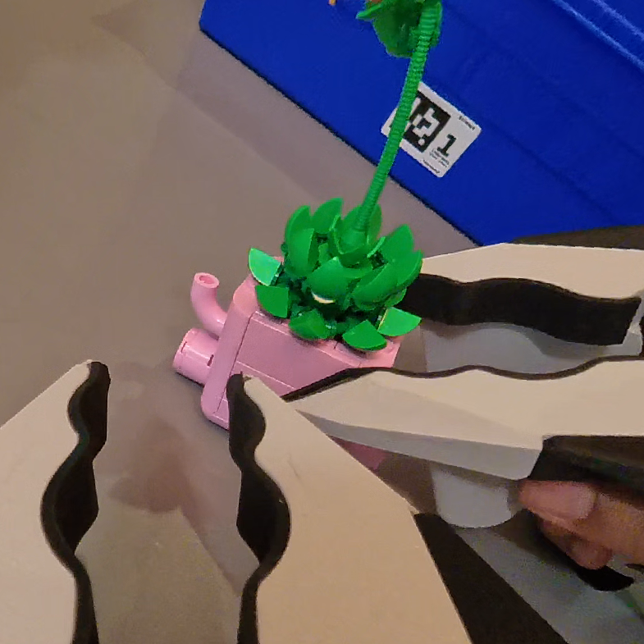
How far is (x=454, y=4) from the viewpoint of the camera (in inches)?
13.37

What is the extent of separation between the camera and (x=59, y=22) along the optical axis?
32.0 cm

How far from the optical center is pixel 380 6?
0.504 feet

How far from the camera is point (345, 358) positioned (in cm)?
18.4

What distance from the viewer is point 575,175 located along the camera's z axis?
0.360 metres

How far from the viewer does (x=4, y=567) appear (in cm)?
7.3

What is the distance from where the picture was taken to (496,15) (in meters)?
0.336

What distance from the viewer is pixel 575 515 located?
19.6 centimetres
